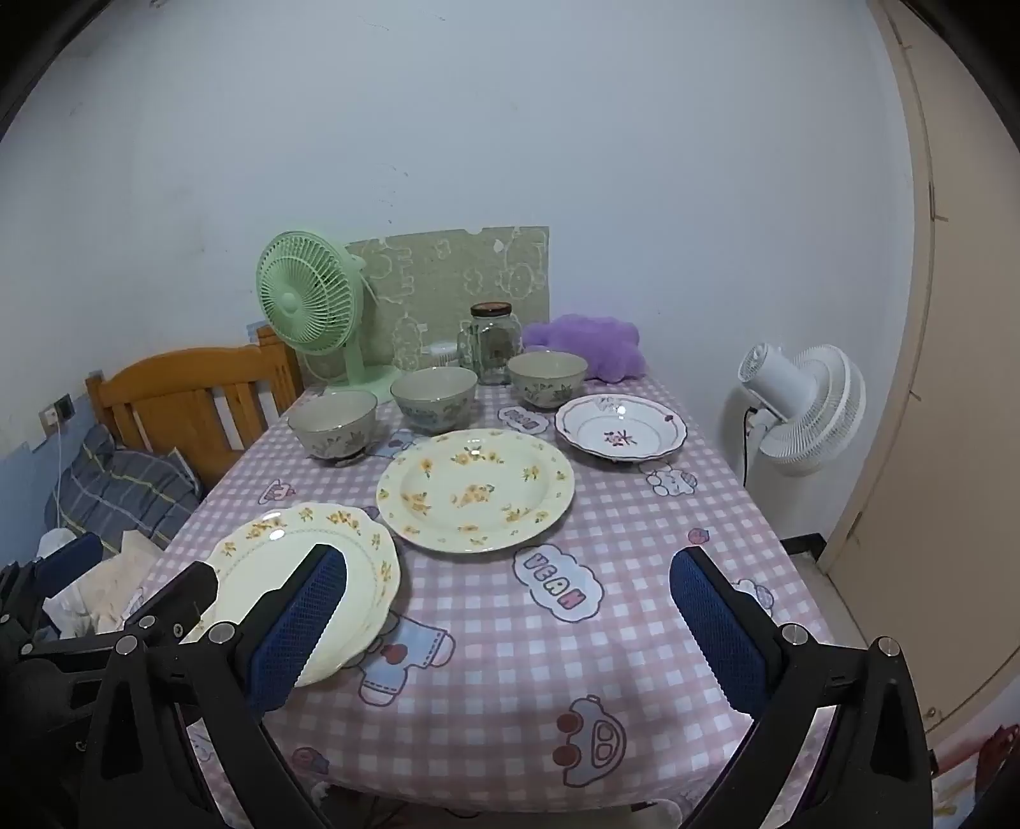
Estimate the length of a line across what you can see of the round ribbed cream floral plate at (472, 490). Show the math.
Physical size ≈ 20.0 cm
Opposite edges: (377, 500), (573, 481)
Apparent size = √((573 - 377)² + (500 - 481)²) = 197 px
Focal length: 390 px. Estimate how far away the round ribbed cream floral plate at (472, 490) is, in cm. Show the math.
Depth = focal length × physical size / apparent size = 390 × 20.0 / 197 = 39.6 cm
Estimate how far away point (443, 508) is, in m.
0.40
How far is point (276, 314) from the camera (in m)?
0.53
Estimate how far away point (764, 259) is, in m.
0.66
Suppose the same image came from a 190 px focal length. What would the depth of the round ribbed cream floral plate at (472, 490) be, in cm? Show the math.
Depth = focal length × physical size / apparent size = 190 × 20.0 / 197 = 19.3 cm
